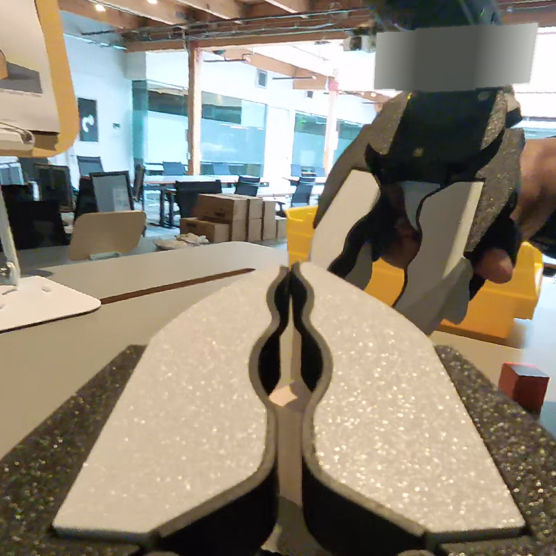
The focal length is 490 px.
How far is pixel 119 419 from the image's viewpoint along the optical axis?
8.0 centimetres

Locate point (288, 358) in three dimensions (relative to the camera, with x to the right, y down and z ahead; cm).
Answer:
(1.1, 7.2, 41.1)

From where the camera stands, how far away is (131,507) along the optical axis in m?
0.065

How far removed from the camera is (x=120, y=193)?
285.1 cm

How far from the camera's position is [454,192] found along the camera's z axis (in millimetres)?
235

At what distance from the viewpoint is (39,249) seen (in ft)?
8.155

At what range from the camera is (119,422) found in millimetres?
79

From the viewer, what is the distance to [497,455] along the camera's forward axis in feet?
0.238

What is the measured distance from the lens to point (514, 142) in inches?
9.17

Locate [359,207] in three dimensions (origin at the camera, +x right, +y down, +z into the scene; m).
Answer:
(0.044, -0.035, 0.257)

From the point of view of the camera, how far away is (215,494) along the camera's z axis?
0.219 ft
